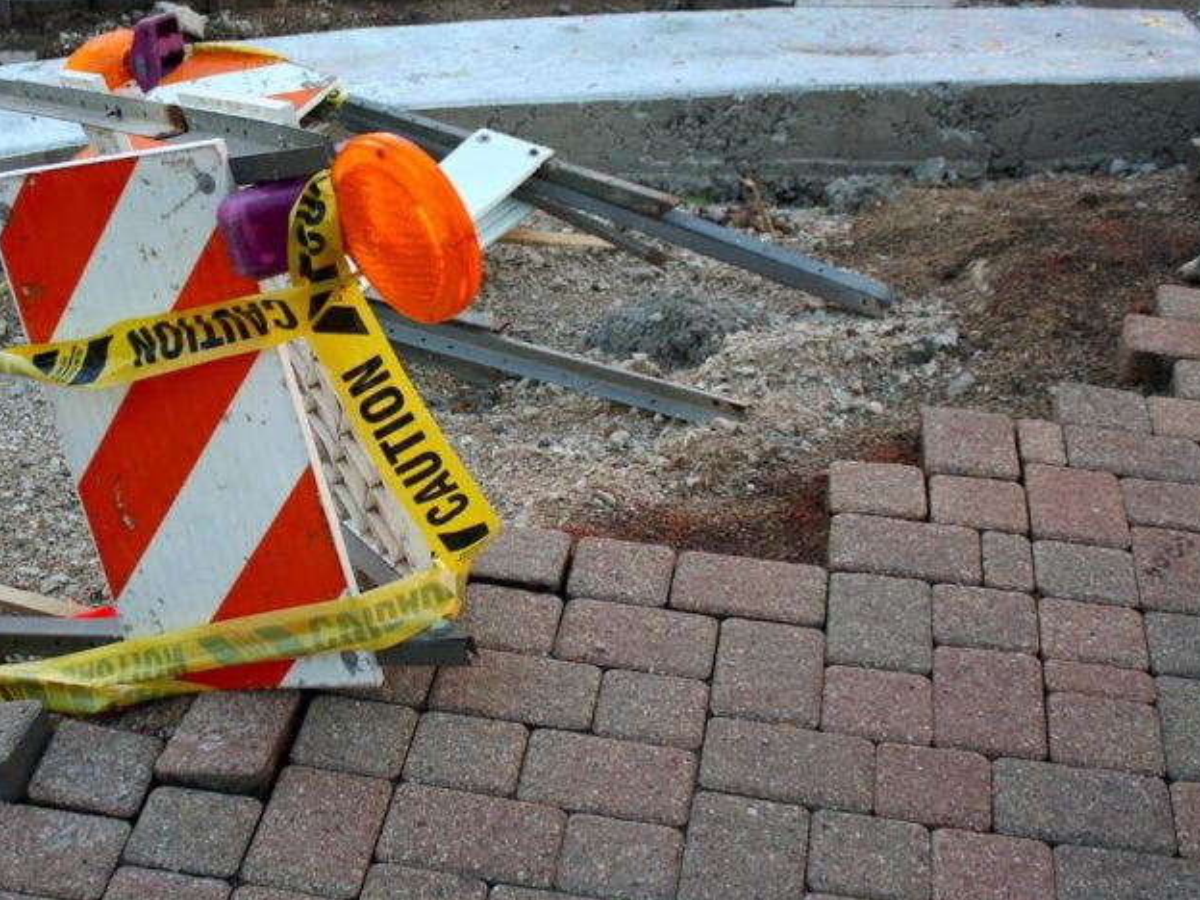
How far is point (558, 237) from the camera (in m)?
5.137
